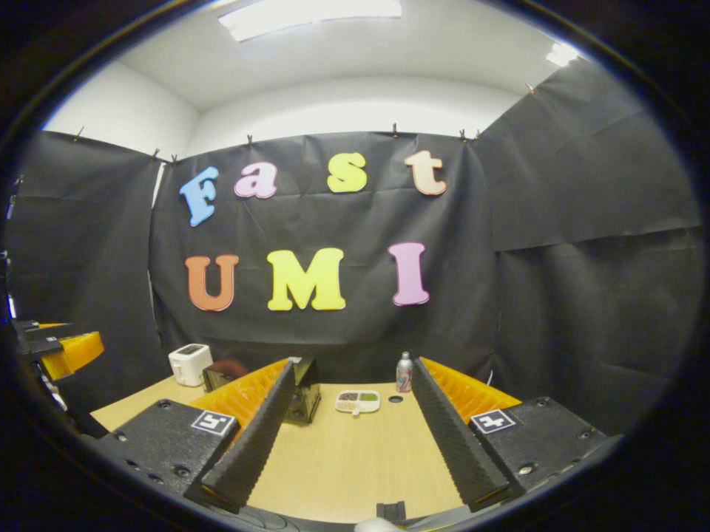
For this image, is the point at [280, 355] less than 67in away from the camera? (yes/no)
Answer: yes
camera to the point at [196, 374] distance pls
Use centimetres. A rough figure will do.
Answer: Estimated at 70cm.
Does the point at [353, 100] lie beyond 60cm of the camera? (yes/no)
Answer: yes
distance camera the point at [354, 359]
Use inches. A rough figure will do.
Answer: It's about 39in away.
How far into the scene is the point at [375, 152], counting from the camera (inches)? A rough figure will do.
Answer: Looks like 47in.
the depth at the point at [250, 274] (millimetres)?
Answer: Looks like 1016mm.
